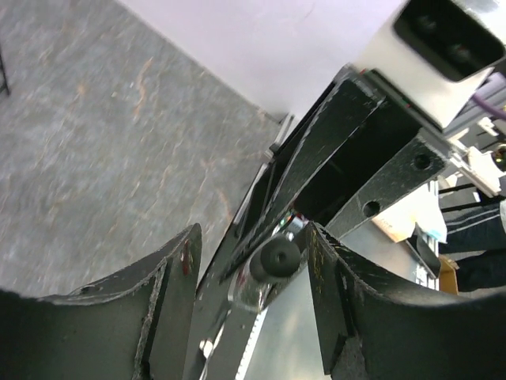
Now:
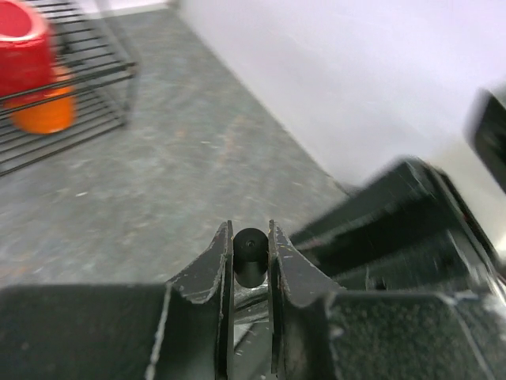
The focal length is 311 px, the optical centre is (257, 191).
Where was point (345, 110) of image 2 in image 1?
[259, 33]
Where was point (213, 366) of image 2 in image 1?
on the gripper
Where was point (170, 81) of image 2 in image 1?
[51, 28]
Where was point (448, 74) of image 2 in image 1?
out of view
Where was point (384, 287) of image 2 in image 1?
moved
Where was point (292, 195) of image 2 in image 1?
[222, 134]
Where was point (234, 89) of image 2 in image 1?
[133, 28]
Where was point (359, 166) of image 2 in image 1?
[284, 92]
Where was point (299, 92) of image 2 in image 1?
[207, 21]
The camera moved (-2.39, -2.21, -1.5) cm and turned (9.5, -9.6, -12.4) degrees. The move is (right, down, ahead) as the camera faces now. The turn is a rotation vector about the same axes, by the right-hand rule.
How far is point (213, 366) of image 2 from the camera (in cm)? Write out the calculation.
Match in image 1: it moves with the camera, so can't triangulate
Estimated depth ≈ 6.9 cm
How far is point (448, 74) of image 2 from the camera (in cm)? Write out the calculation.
Match in image 1: out of view, so can't triangulate
Estimated depth ≈ 58.1 cm
